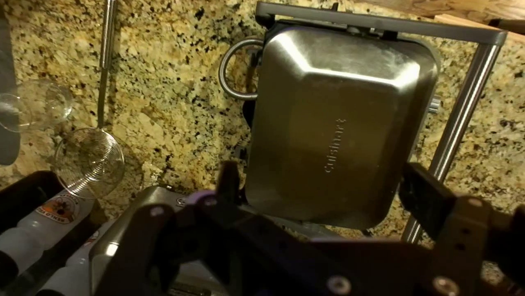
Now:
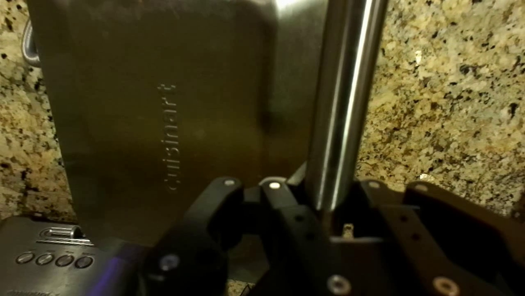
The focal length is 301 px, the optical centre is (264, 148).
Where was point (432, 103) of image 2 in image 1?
[475, 145]
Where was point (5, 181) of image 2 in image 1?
[154, 160]
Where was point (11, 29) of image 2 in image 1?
[188, 63]
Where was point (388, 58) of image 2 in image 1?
[445, 109]
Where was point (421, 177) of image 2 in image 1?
hidden
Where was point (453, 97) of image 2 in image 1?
[492, 142]
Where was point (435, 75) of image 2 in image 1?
[480, 124]
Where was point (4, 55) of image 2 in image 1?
[178, 78]
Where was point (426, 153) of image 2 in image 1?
[465, 182]
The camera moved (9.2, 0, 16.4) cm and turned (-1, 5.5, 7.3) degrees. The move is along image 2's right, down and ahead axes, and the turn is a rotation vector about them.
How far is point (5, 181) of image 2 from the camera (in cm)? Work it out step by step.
Match in image 1: (154, 160)
Lens distortion: small
With the camera's turn undone = (154, 160) rotated by (1, -5.5, -7.3) degrees = (122, 171)
Parallax in x = 122 - 5 = 117 px
Pixels from centre = 122 - 264 = -142 px
Depth = (focal length · move right - pixels from centre · move ahead) / parallax = (301 · 9.2 - (-142) · 16.4) / 117 = (2769.2 - (-2328.8)) / 117 = 5098 / 117 = 43.6 cm
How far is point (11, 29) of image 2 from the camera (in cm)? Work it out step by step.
Match in image 1: (188, 63)
Lens distortion: small
With the camera's turn undone = (188, 63) rotated by (1, -5.5, -7.3) degrees = (145, 67)
Parallax in x = 145 - 11 = 134 px
Pixels from centre = 145 - 264 = -119 px
Depth = (focal length · move right - pixels from centre · move ahead) / parallax = (301 · 9.2 - (-119) · 16.4) / 134 = (2769.2 - (-1951.6)) / 134 = 4720.8 / 134 = 35.2 cm
